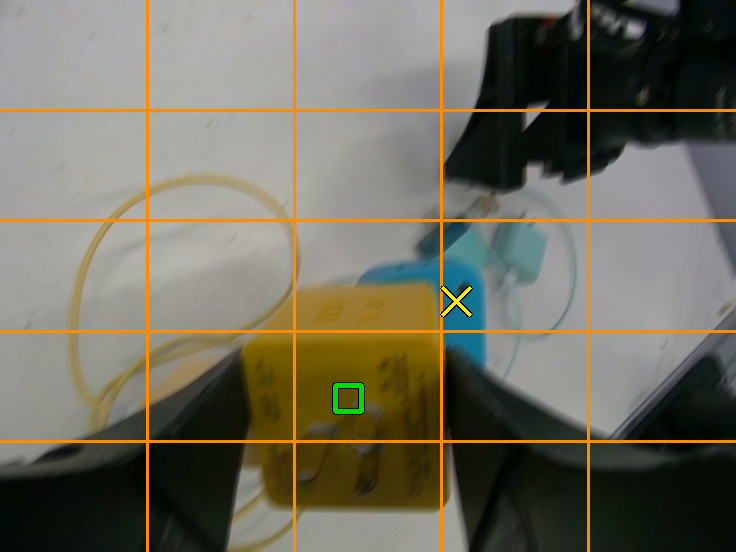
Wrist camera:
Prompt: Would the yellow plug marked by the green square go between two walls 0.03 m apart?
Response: no

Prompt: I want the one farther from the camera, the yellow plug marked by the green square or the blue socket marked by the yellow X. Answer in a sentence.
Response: Given the yellow plug marked by the green square and the blue socket marked by the yellow X, the farther one from the lens is the blue socket.

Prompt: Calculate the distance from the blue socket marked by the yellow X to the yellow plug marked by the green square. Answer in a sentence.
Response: The estimated distance from the yellow plug marked by the green square to the blue socket marked by the yellow X is 0.083 m.

